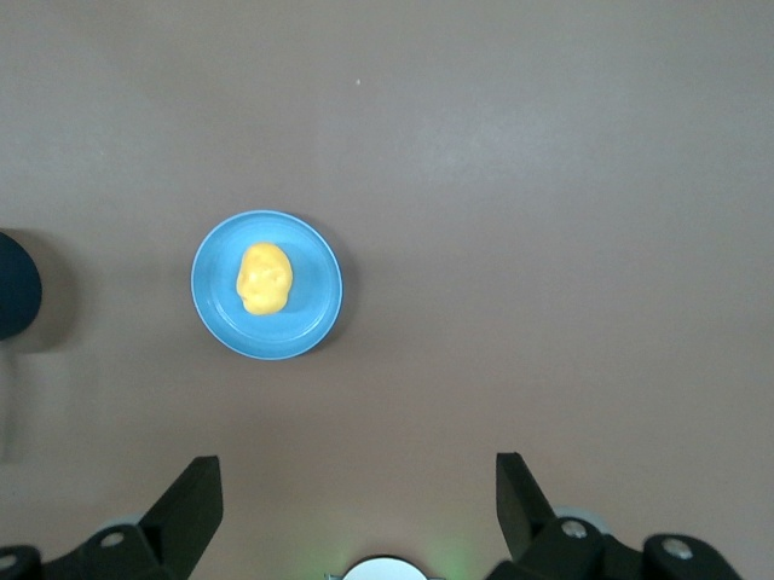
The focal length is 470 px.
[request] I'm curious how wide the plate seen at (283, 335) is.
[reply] Roughly 7.8 inches
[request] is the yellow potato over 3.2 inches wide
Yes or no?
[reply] No
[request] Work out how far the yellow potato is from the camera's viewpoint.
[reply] Roughly 22.4 inches
